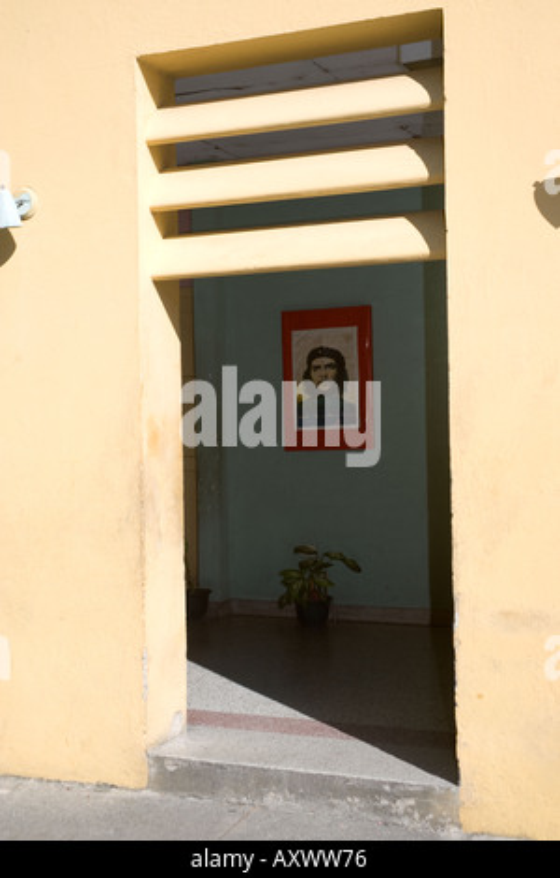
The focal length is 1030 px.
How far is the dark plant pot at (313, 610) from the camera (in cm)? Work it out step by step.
Endpoints: (294, 609), (330, 609)
True span ≈ 26.4 cm
Apparent span = 330 - 294 = 36 px
Depth = focal length * true span / apparent span = 1030 * 26.4 / 36 = 755.3 cm
